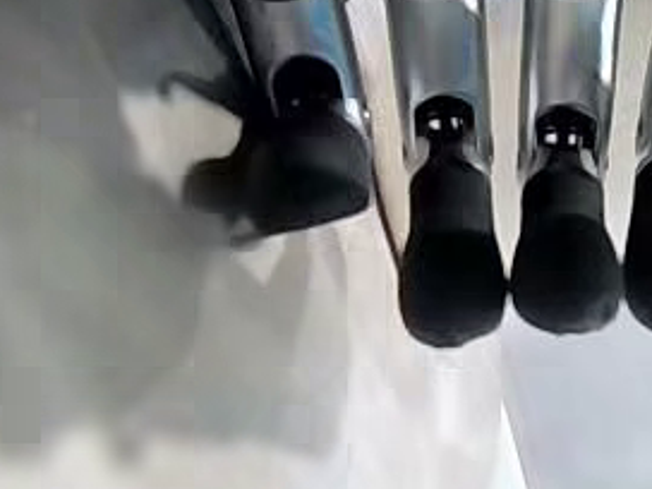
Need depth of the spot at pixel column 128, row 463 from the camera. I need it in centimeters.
8.4 cm
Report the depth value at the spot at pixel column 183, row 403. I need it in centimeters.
9.5 cm
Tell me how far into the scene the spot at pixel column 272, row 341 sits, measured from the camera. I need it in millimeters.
119 mm
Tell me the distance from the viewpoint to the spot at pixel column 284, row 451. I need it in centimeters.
12.3 cm
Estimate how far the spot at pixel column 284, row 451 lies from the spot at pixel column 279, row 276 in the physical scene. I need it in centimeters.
2.7 cm
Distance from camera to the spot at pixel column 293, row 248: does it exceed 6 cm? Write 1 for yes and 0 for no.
1
